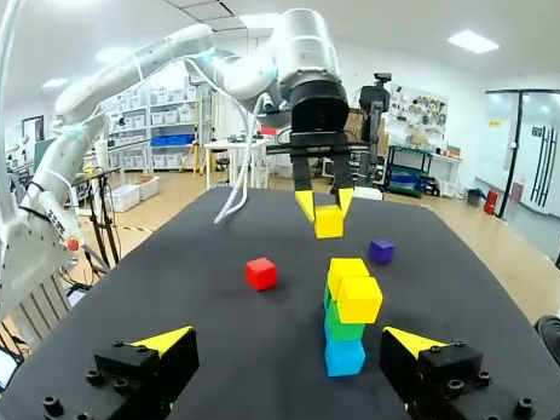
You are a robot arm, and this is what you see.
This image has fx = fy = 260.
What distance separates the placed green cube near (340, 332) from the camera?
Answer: 8.5 inches
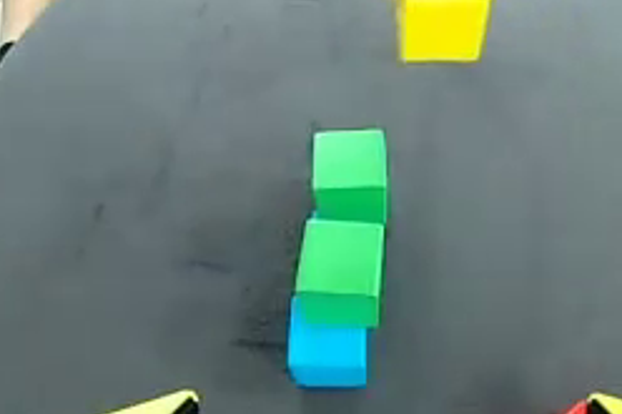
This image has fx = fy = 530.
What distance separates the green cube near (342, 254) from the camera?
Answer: 7.6 inches
